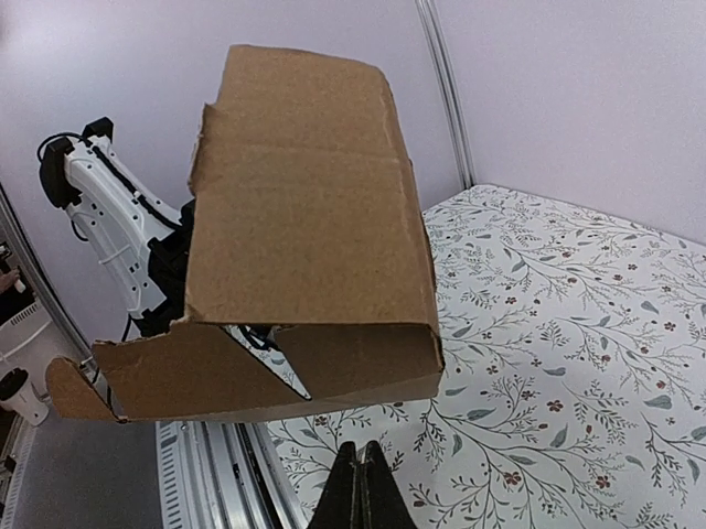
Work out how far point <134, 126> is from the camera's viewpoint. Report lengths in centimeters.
Maybe 58.9 cm.
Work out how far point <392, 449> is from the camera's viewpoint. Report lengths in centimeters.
Maybe 36.9 cm.
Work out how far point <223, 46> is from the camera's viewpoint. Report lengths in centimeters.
Maybe 61.9 cm.
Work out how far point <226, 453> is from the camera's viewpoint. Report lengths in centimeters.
Maybe 41.5 cm.
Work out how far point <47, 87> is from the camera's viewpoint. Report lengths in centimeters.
Maybe 48.0 cm.
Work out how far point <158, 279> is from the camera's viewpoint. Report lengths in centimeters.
Maybe 35.6 cm.
